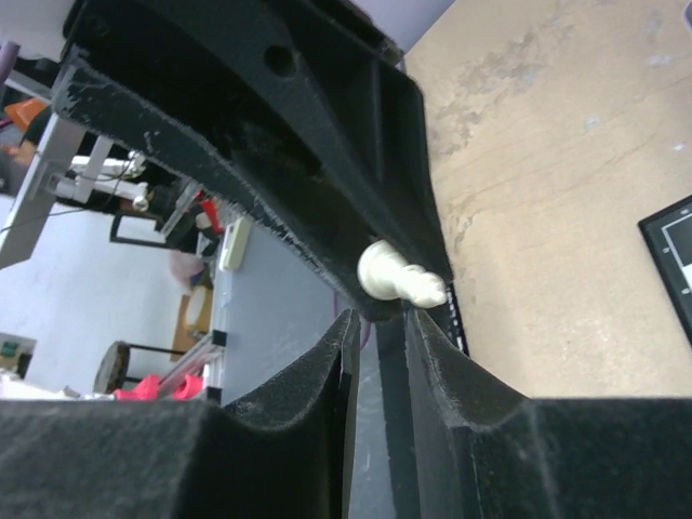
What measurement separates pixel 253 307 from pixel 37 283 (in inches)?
87.84

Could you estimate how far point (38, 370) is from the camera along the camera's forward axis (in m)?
2.435

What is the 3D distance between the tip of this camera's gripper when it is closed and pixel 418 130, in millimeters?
70

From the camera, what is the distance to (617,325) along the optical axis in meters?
0.320

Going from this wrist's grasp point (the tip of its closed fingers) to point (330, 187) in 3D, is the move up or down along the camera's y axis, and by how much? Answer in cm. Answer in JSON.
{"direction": "up", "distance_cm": 4.4}

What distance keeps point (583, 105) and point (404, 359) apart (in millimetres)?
296

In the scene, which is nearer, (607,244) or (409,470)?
(607,244)

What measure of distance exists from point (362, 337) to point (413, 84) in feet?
1.336

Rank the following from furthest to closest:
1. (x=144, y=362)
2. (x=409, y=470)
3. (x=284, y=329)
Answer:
(x=144, y=362), (x=284, y=329), (x=409, y=470)

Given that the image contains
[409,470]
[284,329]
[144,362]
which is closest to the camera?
[409,470]

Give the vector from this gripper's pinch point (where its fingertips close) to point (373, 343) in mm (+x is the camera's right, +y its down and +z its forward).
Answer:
(20, 77, 380)

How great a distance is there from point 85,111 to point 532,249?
1.165 ft

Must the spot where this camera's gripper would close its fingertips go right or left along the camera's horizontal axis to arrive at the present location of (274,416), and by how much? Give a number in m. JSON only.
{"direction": "left", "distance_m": 0.022}

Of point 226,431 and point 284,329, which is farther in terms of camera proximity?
point 284,329

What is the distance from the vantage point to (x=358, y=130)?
0.154 meters

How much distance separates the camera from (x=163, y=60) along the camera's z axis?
149 millimetres

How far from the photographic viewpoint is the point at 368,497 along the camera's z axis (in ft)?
1.502

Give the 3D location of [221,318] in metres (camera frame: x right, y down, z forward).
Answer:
(-0.237, 0.114, 0.924)

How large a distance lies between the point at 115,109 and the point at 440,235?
105 millimetres

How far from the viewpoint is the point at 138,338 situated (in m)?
2.711

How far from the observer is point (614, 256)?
1.112 feet

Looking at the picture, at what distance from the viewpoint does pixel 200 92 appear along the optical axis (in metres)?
0.158

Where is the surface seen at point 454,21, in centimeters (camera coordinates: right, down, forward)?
(14.7, -32.0, 62.1)

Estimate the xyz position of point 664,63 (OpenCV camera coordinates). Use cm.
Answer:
(25.5, -15.8, 35.4)

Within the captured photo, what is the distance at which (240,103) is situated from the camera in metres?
0.164

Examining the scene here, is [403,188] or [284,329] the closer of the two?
[403,188]

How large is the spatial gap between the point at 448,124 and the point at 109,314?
2575 millimetres
